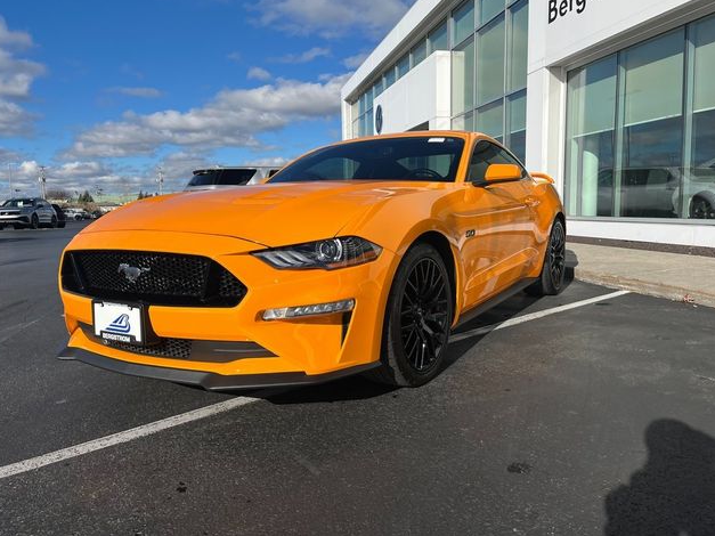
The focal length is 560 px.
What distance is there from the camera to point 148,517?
2.05 meters

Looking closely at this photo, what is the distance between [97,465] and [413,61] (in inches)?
845

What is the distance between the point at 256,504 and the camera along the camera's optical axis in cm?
211

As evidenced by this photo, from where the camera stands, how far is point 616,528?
6.35ft

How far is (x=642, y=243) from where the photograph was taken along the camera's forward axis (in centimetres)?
1036

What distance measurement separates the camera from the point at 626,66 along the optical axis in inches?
428

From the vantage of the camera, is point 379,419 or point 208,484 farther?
point 379,419

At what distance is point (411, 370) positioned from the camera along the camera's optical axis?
306 centimetres

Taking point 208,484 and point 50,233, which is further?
point 50,233

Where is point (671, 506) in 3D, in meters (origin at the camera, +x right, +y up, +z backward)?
(1.14, -0.87, -2.04)

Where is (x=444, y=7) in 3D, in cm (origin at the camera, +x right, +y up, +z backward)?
(274, 823, -1758)

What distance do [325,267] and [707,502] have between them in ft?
5.70

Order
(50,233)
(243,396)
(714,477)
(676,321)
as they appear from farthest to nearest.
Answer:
(50,233) → (676,321) → (243,396) → (714,477)

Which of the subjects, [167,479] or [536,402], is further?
[536,402]

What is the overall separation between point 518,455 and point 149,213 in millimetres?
2224

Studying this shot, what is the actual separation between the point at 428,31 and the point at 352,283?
19.2m

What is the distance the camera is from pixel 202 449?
256cm

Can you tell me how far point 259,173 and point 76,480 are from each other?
39.8ft

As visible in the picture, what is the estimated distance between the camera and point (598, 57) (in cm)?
1147

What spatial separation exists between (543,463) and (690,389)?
54.6 inches

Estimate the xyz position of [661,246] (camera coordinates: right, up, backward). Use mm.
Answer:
(5315, 369, -9742)

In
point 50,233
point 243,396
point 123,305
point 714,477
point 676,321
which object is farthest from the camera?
point 50,233

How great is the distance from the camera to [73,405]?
3.12 m
